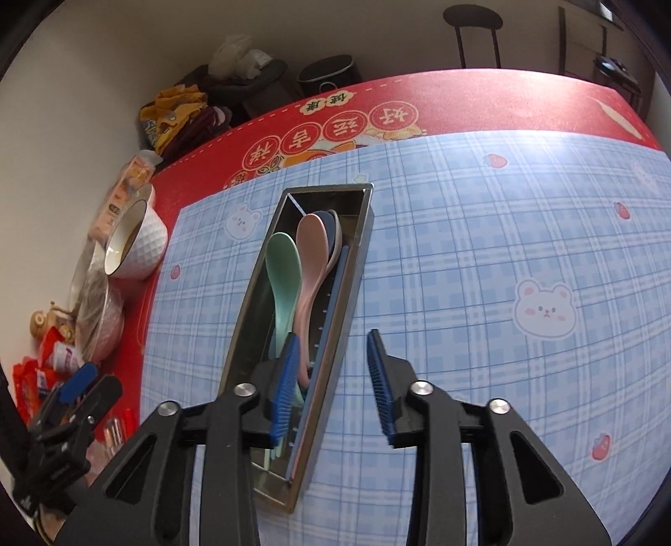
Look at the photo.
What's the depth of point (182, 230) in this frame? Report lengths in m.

Around 0.384 m.

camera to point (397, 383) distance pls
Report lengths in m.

Around 0.080 m.

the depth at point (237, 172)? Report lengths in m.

Around 0.386 m.

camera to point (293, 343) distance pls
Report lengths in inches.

Around 4.4 in.

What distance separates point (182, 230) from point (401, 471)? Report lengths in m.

Around 0.447 m.

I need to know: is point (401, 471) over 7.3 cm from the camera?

Yep.

